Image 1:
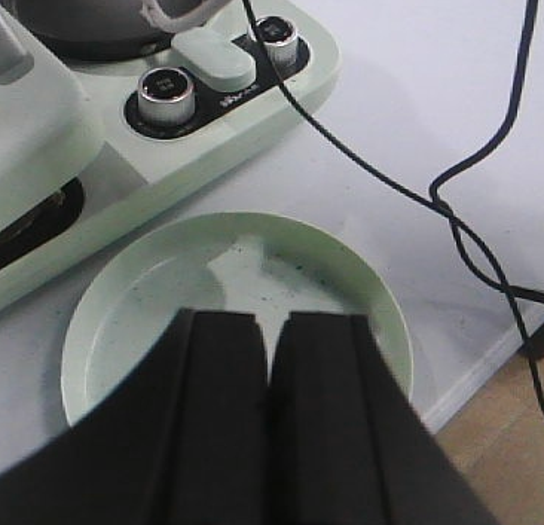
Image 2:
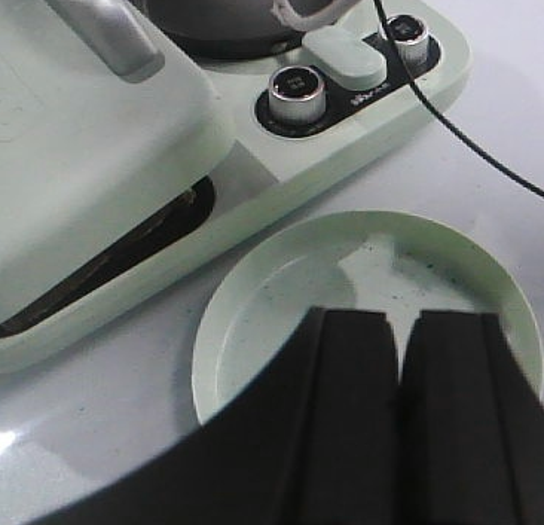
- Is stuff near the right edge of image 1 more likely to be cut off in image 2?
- Yes.
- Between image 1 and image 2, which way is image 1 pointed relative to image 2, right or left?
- Right.
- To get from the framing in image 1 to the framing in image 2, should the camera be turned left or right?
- Left.
